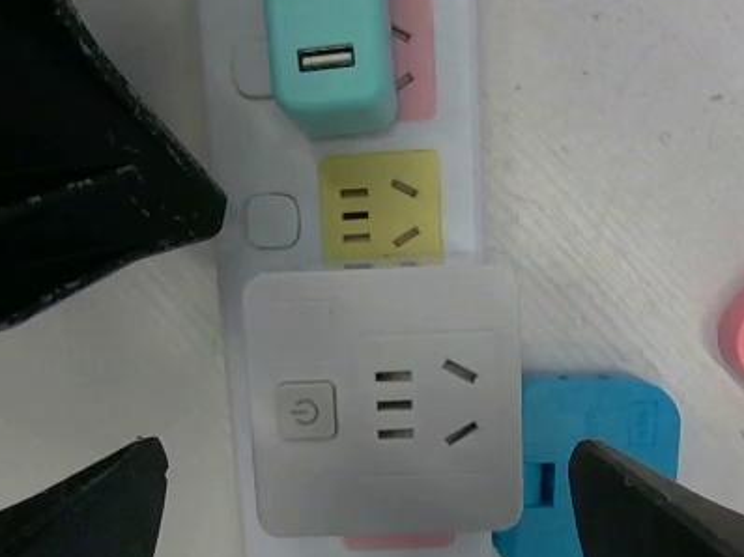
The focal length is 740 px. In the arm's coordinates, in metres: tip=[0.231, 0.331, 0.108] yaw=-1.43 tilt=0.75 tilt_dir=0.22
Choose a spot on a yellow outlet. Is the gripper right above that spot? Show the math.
Yellow outlet: pixel (382, 199)
Spot straight below the gripper: (372, 443)
Gap right in the picture ≈ -0.001 m
Gap up in the picture ≈ 0.058 m
Picture right, in the arm's axes = (cos(yaw), sin(yaw)) = (cos(-1.43), sin(-1.43)) = (0.140, -0.990)
Picture up, in the arm's axes = (-sin(yaw), cos(yaw)) = (0.990, 0.140)
Move = gap right × picture right + gap up × picture up = -0.001 × (0.140, -0.990) + 0.058 × (0.990, 0.140) = (0.057, 0.009) m
Target = tip + move = (0.231, 0.331) + (0.057, 0.009) = (0.288, 0.340) m
Length of the move = √(0.057² + 0.009²) = 0.058 m
Lined up (within 0.02 m)? 0.058 ≥ 0.02, so no
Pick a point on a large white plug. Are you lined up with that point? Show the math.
Large white plug: pixel (382, 369)
Spot straight below the gripper: (372, 443)
Gap right in the picture ≈ 0.002 m
Gap up in the picture ≈ 0.017 m
Picture right, in the arm's axes = (cos(yaw), sin(yaw)) = (cos(-1.43), sin(-1.43)) = (0.140, -0.990)
Picture up, in the arm's axes = (-sin(yaw), cos(yaw)) = (0.990, 0.140)
Move = gap right × picture right + gap up × picture up = 0.002 × (0.140, -0.990) + 0.017 × (0.990, 0.140) = (0.017, 0.000) m
Target = tip + move = (0.231, 0.331) + (0.017, 0.000) = (0.248, 0.331) m
Length of the move = √(0.017² + 0.000²) = 0.017 m
Lined up (within 0.02 m)? 0.017 < 0.02, so yes
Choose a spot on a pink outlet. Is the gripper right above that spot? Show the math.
Pink outlet: pixel (415, 55)
Spot straight below the gripper: (372, 443)
Gap right in the picture ≈ 0.009 m
Gap up in the picture ≈ 0.097 m
Picture right, in the arm's axes = (cos(yaw), sin(yaw)) = (cos(-1.43), sin(-1.43)) = (0.140, -0.990)
Picture up, in the arm's axes = (-sin(yaw), cos(yaw)) = (0.990, 0.140)
Move = gap right × picture right + gap up × picture up = 0.009 × (0.140, -0.990) + 0.097 × (0.990, 0.140) = (0.097, 0.005) m
Target = tip + move = (0.231, 0.331) + (0.097, 0.005) = (0.328, 0.336) m
Length of the move = √(0.097² + 0.005²) = 0.097 m
Lined up (within 0.02 m)? 0.097 ≥ 0.02, so no
